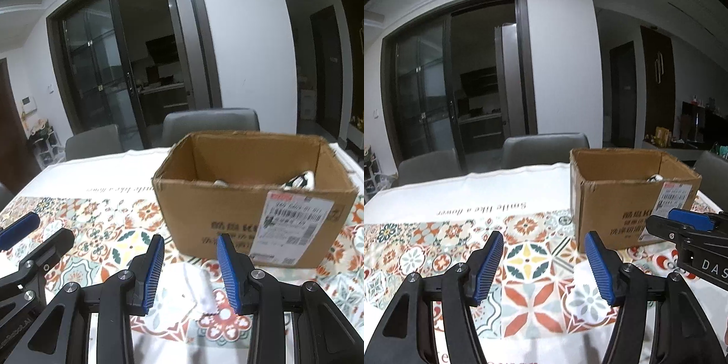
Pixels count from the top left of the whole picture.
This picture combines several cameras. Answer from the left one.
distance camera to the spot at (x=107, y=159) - 0.72m.
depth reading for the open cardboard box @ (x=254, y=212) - 0.18m.
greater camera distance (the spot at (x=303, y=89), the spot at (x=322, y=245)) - The spot at (x=303, y=89).
